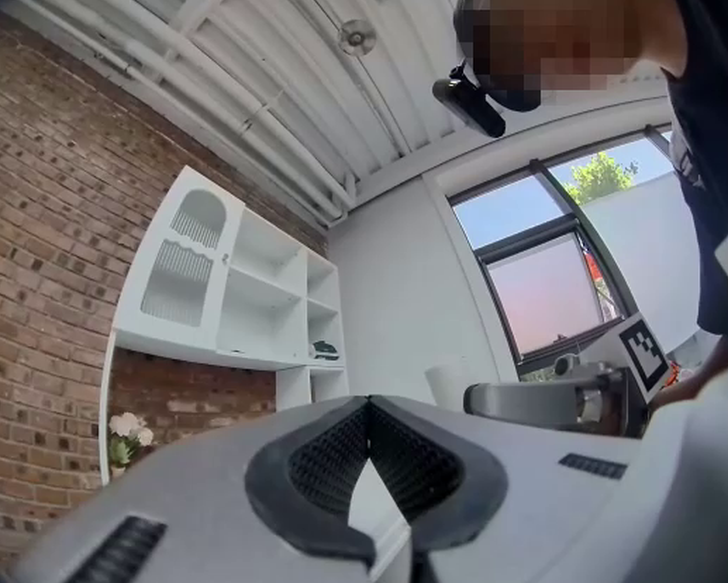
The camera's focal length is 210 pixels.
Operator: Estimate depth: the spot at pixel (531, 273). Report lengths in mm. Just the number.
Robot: 1344
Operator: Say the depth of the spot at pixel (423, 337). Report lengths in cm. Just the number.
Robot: 131.9
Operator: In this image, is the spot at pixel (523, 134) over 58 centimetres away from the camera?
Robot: yes
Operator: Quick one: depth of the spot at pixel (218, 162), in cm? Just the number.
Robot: 118.5
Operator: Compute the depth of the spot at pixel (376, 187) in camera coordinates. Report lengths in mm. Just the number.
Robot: 1872
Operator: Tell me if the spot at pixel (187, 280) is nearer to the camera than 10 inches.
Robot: no
